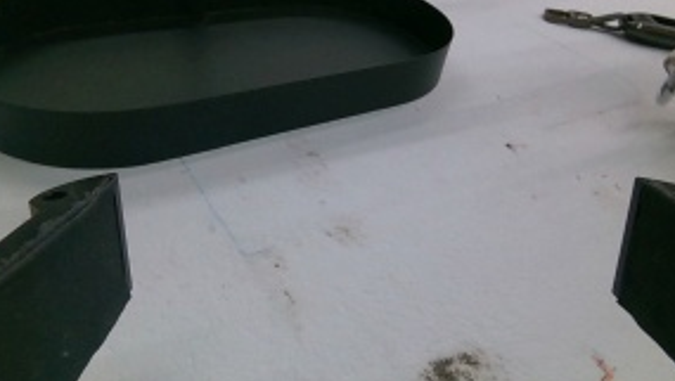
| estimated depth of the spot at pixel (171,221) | 8.6 inches |
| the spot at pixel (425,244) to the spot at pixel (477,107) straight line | 5.9 inches |
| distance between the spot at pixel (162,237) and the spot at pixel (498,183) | 6.8 inches |
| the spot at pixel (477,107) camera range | 13.6 inches |
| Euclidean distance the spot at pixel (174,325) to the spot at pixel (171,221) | 2.1 inches |
